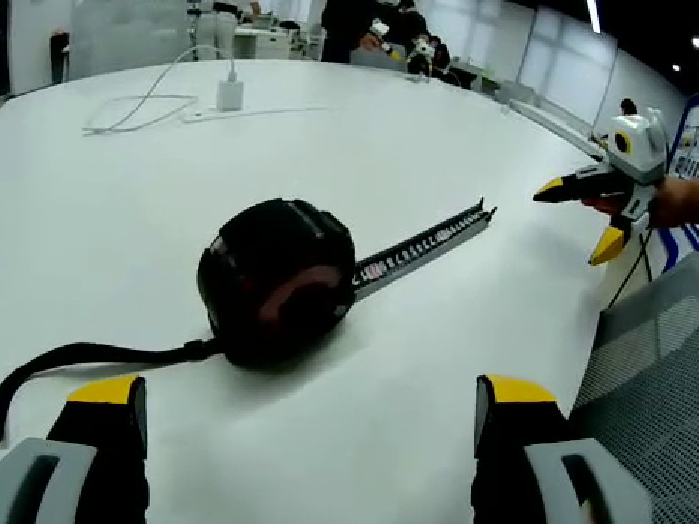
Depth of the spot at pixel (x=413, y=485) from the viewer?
0.144 metres.
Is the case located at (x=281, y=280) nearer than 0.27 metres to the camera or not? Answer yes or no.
Yes.
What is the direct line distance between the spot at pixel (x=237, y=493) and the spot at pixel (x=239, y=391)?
0.060 metres.
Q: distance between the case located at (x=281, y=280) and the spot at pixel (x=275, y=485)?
0.107 metres.
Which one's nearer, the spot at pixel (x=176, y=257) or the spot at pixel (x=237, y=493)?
The spot at pixel (x=237, y=493).
